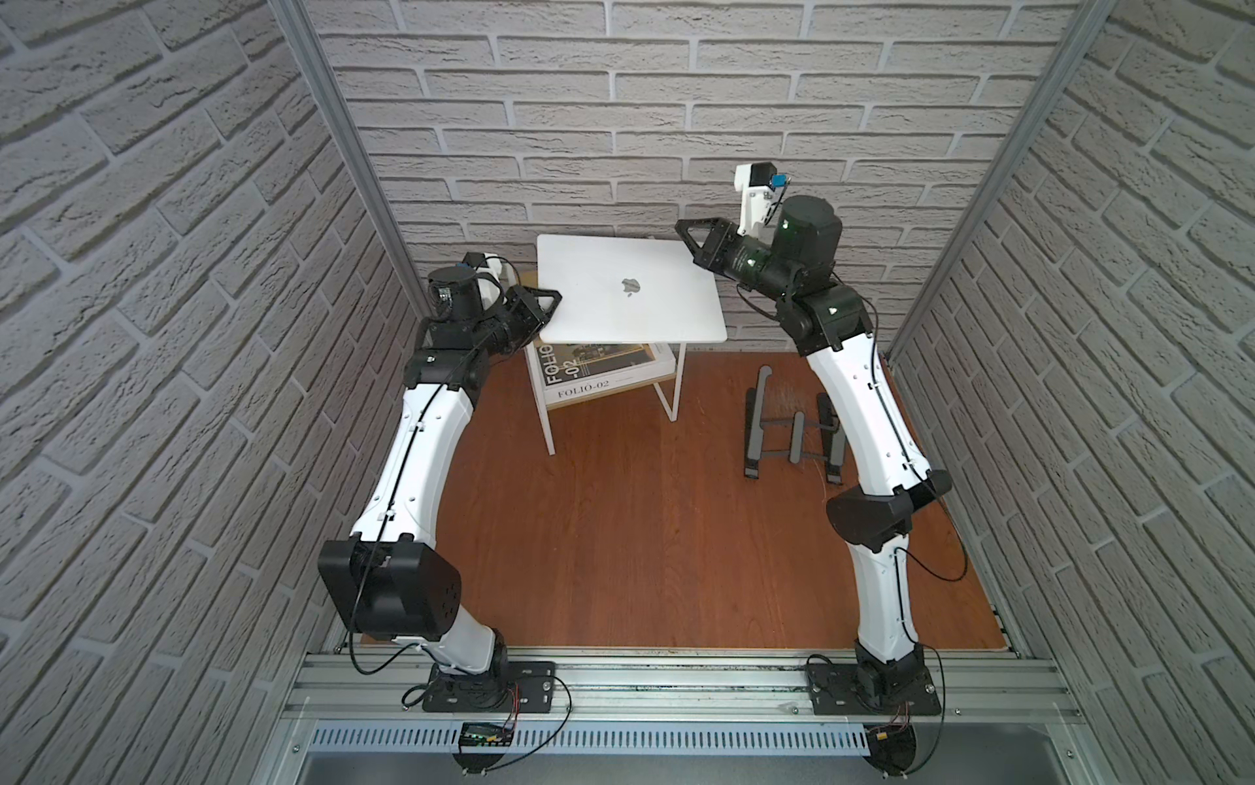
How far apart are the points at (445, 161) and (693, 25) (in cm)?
49.4
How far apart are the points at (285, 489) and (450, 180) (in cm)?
61.8
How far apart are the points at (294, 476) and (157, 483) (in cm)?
21.4
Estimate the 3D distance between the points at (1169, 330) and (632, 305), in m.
0.717
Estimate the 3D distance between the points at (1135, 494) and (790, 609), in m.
0.515
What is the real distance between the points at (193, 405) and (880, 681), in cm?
95.3
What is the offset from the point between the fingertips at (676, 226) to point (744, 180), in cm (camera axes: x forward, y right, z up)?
-7.1, 8.3, 3.3
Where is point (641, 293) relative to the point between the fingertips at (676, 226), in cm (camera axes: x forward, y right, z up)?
12.5, -5.0, -6.7
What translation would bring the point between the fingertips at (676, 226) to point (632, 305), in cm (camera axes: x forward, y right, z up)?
11.4, -6.5, -8.9
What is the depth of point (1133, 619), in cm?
65.3
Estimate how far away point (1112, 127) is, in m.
0.683
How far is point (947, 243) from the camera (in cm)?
101.5
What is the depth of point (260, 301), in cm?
66.6
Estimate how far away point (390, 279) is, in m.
1.026
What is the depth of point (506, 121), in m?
0.836
